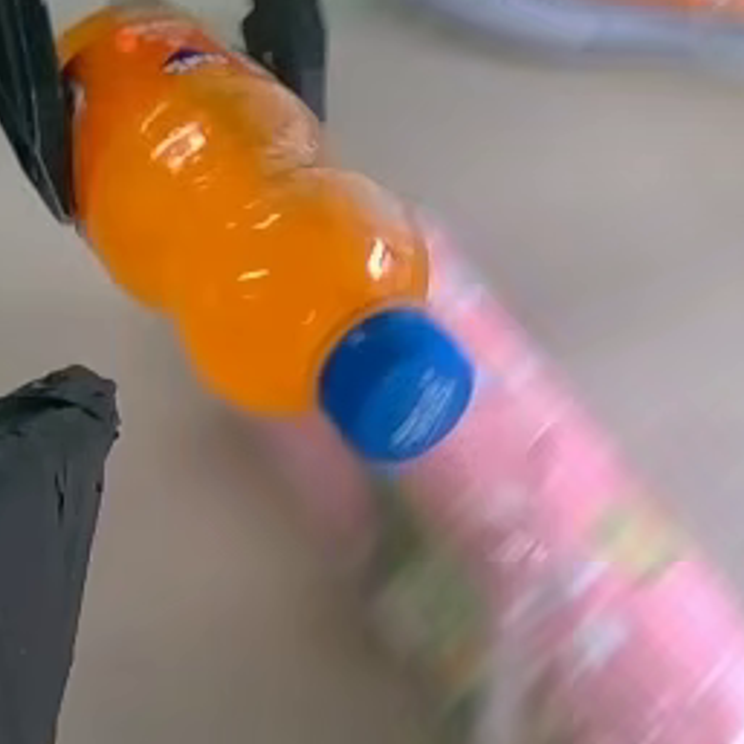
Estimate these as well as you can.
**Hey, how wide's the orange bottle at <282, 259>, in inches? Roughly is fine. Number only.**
2

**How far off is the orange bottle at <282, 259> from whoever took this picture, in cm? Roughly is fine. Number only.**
22

